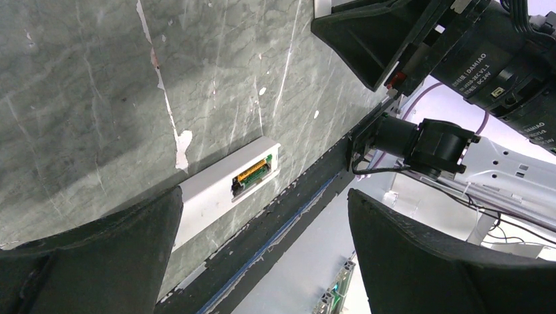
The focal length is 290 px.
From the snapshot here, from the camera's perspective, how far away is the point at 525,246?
2.209 feet

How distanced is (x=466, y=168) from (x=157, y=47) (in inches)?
16.67

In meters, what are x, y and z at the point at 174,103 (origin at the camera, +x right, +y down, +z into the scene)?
(-0.064, -0.033, 0.176)

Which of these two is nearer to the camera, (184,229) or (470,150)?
(184,229)

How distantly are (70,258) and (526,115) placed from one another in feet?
0.81

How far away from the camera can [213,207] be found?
0.21 m

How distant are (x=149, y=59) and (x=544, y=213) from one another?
2.881 feet

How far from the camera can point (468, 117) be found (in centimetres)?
67.1

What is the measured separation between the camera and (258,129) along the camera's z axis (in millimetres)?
254

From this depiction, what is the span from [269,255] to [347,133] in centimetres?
20.7

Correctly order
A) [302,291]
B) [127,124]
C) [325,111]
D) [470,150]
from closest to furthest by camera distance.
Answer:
1. [127,124]
2. [325,111]
3. [470,150]
4. [302,291]

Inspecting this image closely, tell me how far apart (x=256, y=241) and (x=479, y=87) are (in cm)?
25.7

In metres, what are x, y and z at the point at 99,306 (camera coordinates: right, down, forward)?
(-0.050, 0.042, 0.080)

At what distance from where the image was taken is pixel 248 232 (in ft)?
1.01

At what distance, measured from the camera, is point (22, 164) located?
0.13 m

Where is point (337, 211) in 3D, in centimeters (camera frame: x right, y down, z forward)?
(11.0, 10.2, 53.7)

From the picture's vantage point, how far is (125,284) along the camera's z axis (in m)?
0.09

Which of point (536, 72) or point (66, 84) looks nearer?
point (66, 84)

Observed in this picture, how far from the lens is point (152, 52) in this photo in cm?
15.3

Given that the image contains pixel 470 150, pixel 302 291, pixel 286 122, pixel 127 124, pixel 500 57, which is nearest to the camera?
pixel 127 124

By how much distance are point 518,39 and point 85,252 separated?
0.24 m

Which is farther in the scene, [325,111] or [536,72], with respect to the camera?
[325,111]

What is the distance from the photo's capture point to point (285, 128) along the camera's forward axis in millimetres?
289
